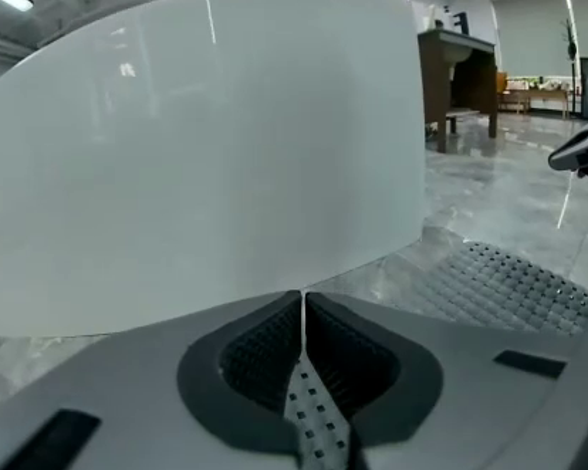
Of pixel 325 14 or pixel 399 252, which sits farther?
pixel 399 252

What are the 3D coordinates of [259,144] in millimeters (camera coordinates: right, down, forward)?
(-56, -140, 313)

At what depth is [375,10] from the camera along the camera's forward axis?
23.6 centimetres

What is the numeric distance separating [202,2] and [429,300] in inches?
24.43

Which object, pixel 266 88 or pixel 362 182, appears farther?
pixel 362 182

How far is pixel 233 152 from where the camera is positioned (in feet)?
1.02

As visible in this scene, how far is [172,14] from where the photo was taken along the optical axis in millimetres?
184

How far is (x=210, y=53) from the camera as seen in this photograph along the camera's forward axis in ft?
0.75

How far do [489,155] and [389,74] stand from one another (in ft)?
3.74

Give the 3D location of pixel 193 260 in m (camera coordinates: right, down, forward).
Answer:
(-0.183, 0.051, 0.386)

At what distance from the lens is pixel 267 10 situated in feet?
0.69

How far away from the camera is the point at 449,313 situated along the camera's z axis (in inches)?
12.84

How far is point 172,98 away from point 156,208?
0.17 m

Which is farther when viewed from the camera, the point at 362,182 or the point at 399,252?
the point at 399,252

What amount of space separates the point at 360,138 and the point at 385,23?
229mm

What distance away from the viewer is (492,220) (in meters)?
0.48

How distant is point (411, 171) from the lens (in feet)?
1.37
